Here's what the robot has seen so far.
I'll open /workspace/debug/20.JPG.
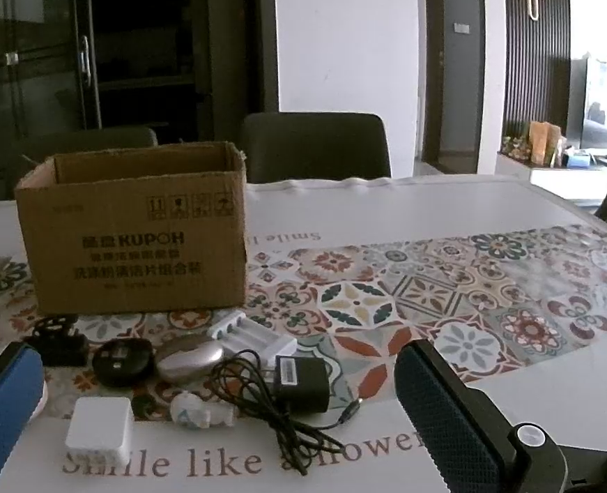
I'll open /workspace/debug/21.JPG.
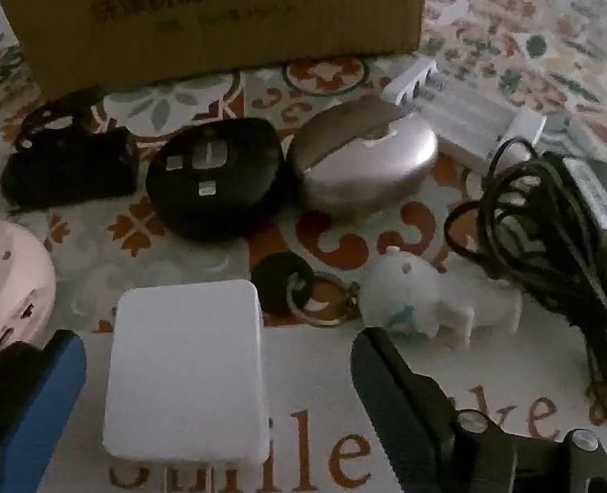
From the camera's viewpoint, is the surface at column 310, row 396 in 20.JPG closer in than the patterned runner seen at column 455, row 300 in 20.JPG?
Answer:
Yep.
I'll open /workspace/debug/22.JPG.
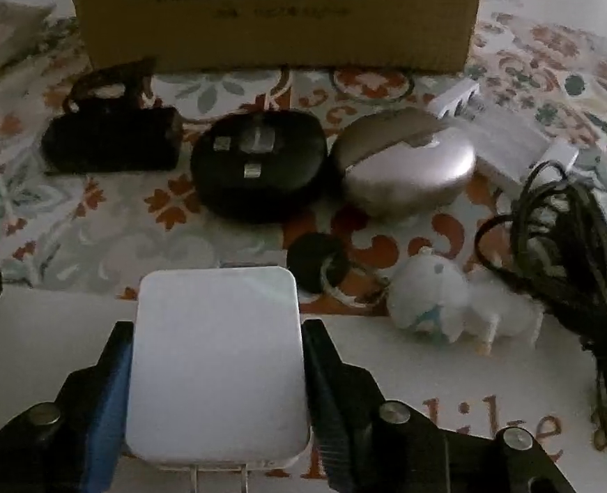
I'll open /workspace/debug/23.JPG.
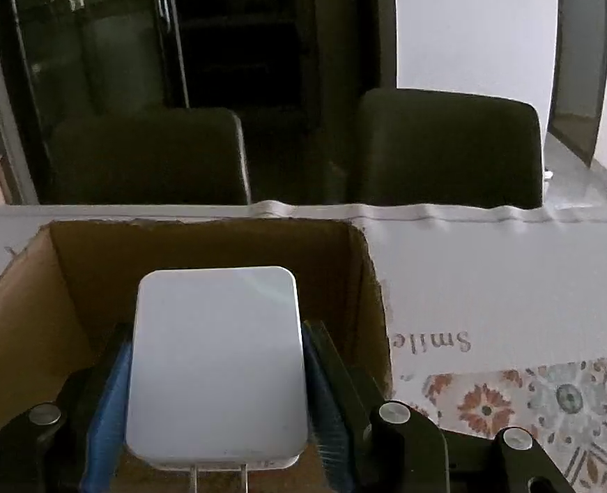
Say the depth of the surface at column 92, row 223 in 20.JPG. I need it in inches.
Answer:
15.0
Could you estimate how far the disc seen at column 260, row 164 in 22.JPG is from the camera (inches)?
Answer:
5.9
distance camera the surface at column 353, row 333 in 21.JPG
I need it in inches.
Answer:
5.5
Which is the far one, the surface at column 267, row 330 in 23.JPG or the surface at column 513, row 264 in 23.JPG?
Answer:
surface at column 513, row 264 in 23.JPG
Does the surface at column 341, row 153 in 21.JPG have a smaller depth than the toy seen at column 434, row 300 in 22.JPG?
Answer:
Nope.
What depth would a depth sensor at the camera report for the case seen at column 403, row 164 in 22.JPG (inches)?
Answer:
5.9
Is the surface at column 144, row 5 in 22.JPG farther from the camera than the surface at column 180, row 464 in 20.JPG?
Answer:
Nope.
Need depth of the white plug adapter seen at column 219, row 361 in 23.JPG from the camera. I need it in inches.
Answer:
3.8
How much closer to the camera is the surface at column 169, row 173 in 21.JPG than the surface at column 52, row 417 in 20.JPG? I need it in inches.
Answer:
5.4
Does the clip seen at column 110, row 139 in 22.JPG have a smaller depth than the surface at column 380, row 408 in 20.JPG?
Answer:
Yep.
